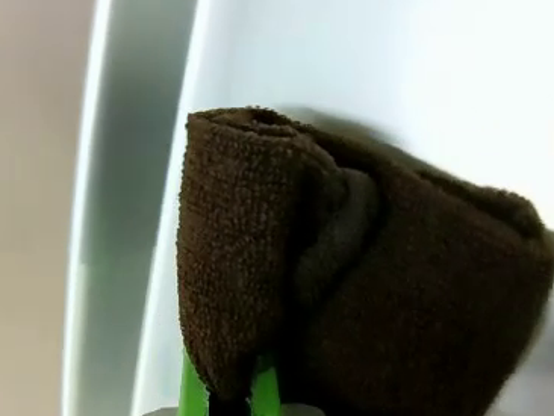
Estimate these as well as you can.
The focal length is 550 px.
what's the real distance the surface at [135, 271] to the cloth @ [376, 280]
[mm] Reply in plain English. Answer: I get 93 mm.
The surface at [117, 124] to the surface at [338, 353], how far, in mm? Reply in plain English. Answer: Approximately 91 mm.
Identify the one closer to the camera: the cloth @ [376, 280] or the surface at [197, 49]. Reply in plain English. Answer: That would be the cloth @ [376, 280].
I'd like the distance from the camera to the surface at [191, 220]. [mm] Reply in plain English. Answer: 124 mm.
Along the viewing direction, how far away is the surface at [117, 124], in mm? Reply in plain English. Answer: Somewhere near 156 mm.
